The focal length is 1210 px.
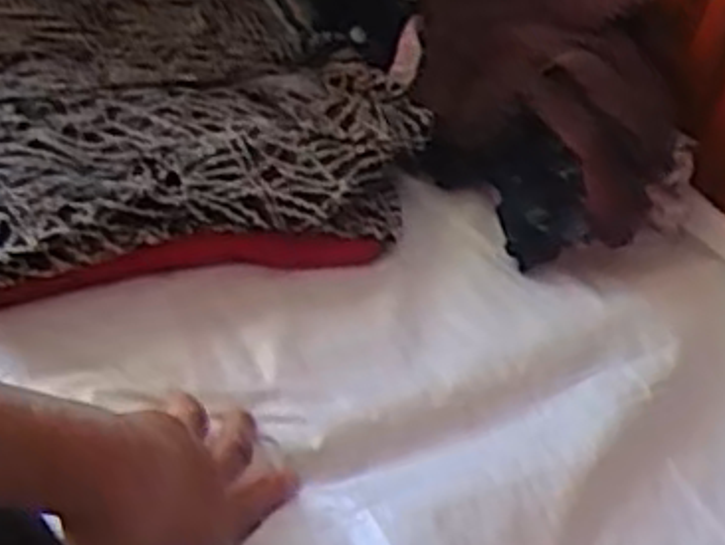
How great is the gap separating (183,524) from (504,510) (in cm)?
16.9

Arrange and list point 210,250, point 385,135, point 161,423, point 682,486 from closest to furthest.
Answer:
point 161,423 < point 682,486 < point 210,250 < point 385,135

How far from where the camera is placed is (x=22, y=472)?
0.507 m

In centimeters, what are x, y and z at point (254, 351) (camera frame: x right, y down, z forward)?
(-6.4, 4.7, 72.2)

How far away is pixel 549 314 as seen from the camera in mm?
767

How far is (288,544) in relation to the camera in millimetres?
628

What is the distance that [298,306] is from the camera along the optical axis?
2.493 ft

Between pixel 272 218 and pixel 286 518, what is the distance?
207 millimetres

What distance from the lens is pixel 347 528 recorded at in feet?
2.078

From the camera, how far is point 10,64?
0.867 m

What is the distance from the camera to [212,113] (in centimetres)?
82.4

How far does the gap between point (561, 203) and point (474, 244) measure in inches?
2.92

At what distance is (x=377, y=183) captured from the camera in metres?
0.813

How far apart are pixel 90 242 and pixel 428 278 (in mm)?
217

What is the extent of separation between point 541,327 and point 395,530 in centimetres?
18.4

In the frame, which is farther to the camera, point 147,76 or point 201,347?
point 147,76

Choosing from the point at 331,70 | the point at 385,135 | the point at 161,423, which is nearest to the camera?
the point at 161,423

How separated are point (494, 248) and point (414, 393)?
14.4cm

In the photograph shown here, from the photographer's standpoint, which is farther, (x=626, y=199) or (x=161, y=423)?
(x=626, y=199)

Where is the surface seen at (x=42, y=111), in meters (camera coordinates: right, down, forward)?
(-0.216, -0.109, 0.824)

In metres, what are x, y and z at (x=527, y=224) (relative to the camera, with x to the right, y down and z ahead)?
(0.108, -0.031, 0.784)

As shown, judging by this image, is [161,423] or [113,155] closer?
[161,423]

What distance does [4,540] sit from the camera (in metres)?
0.559
